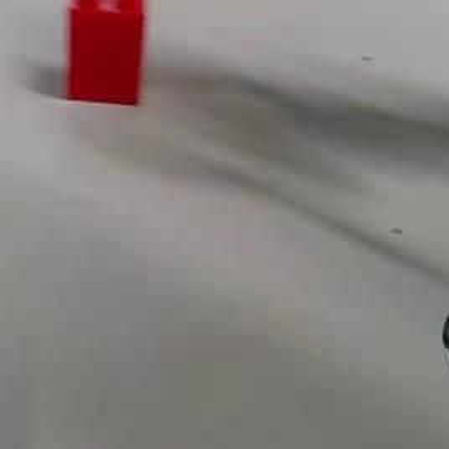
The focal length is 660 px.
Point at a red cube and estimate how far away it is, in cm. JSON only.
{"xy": [108, 42], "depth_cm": 25.3}
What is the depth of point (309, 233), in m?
0.218
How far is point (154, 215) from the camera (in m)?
0.220
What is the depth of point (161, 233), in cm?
21.2
